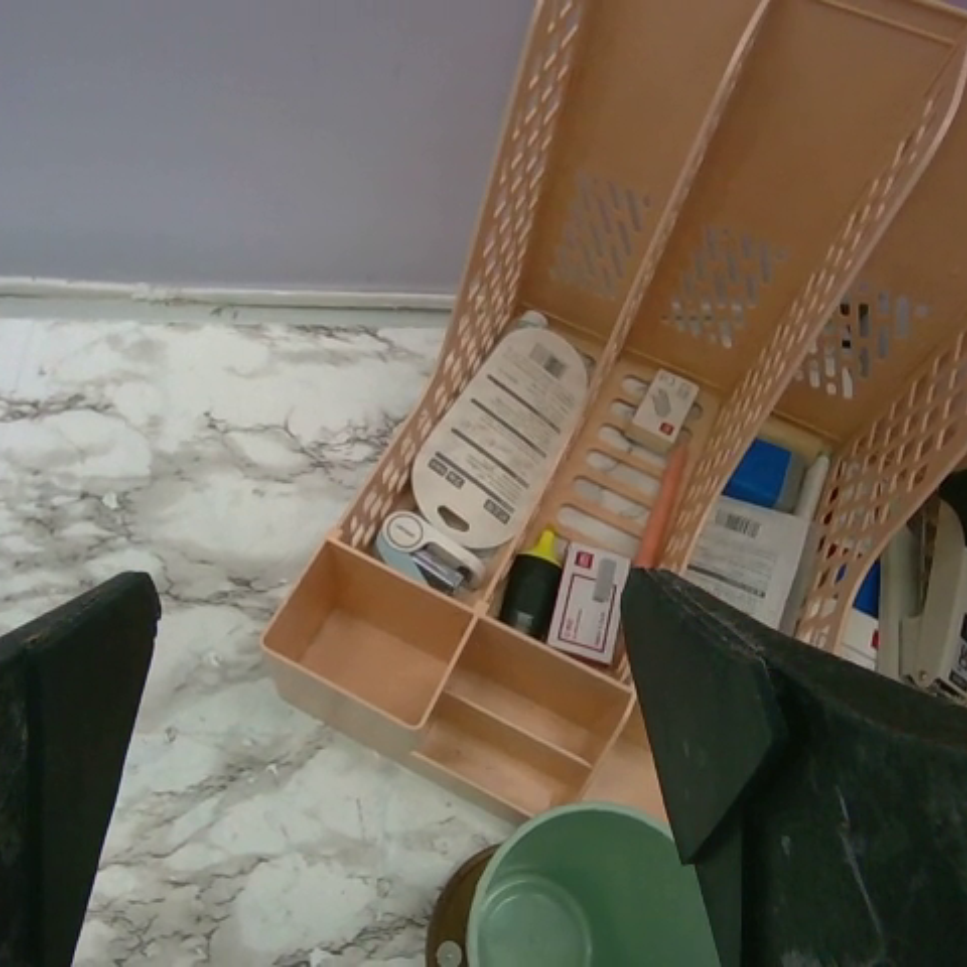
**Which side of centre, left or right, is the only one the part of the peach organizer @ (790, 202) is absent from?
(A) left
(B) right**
A

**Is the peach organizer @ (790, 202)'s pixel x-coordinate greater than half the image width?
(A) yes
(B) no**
A

